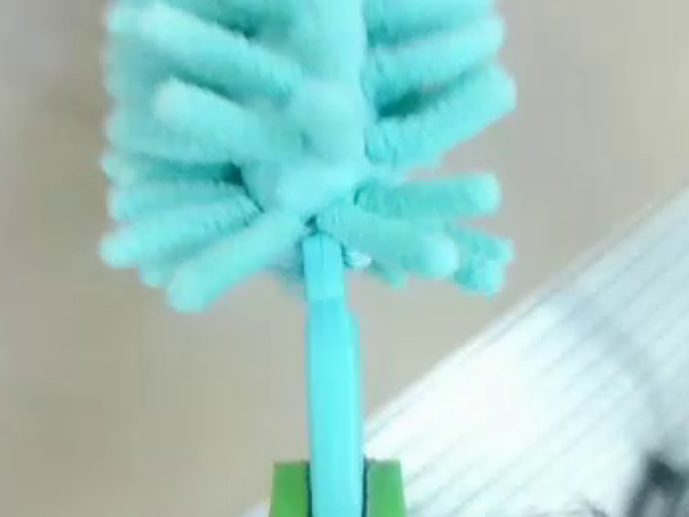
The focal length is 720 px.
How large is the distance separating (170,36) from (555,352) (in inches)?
20.85

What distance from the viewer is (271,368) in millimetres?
331

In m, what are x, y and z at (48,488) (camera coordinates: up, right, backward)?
(-0.104, -0.137, -0.300)

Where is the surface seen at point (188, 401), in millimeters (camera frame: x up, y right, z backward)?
(-65, -72, -319)

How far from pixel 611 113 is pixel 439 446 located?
11.95 inches

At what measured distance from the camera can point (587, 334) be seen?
59.5cm

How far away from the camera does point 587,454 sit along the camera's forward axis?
0.629 meters

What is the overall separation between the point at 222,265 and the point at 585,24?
30.1 centimetres

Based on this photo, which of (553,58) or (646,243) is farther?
(646,243)

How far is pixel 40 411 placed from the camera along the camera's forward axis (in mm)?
292

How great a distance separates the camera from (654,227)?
0.602 metres

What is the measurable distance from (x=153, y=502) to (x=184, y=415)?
0.157 ft

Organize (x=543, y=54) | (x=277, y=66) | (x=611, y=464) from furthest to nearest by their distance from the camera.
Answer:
(x=611, y=464) → (x=543, y=54) → (x=277, y=66)

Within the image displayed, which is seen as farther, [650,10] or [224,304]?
[650,10]

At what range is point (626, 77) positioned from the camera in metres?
0.374

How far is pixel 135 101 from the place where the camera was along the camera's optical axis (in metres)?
0.121

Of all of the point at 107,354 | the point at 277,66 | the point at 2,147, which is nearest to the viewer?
the point at 277,66

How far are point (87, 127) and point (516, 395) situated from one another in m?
0.424

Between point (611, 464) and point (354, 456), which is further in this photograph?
point (611, 464)

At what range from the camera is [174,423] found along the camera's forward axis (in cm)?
31.9

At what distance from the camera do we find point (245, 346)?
324mm

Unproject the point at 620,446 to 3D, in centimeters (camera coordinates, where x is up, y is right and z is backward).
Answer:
(-18.0, 27.2, -64.7)

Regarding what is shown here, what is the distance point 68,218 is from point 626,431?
56.3 centimetres
